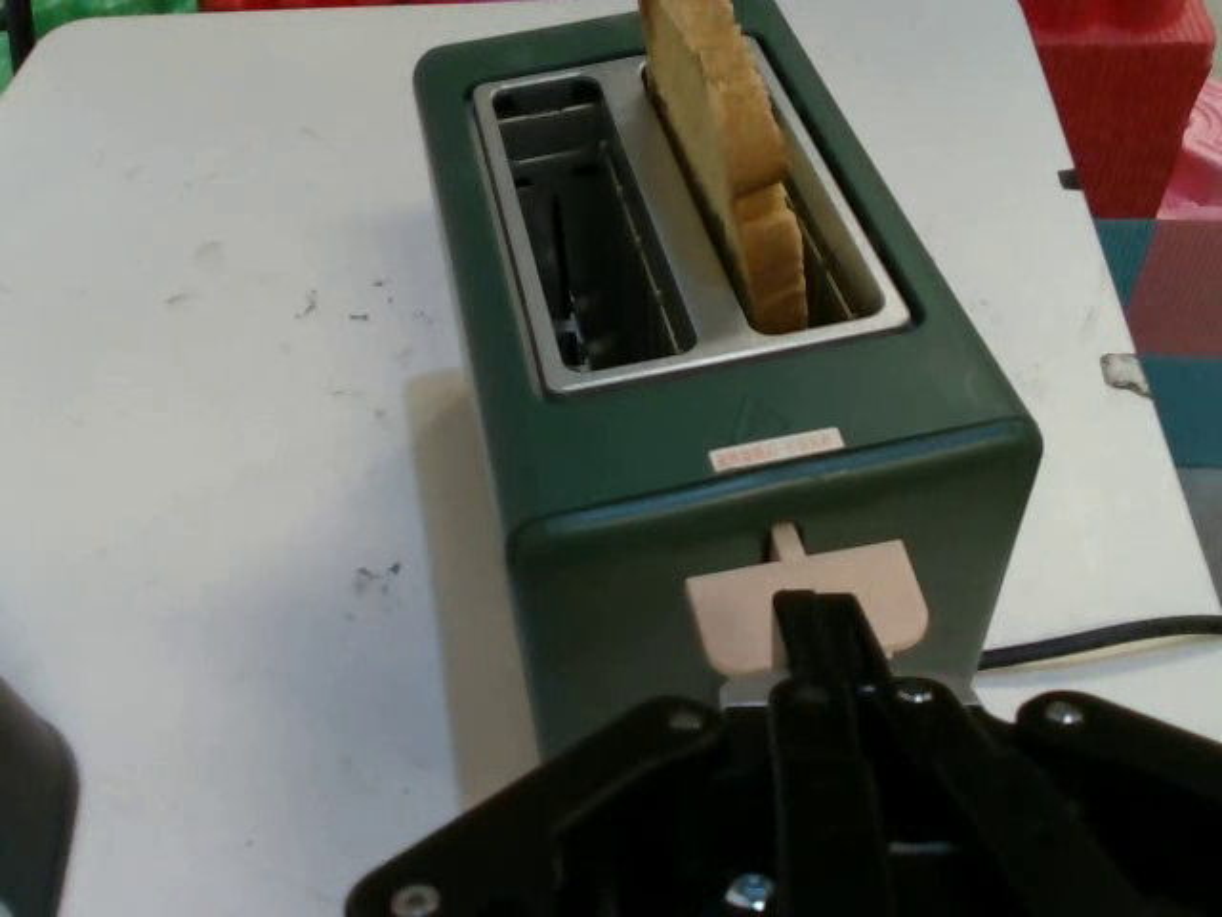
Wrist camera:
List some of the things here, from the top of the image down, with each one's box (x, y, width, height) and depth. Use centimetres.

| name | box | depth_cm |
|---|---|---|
| bread slice | [640, 0, 168, 334] | 28.0 |
| red box | [1023, 0, 191, 218] | 83.8 |
| green toaster | [414, 0, 627, 753] | 26.8 |

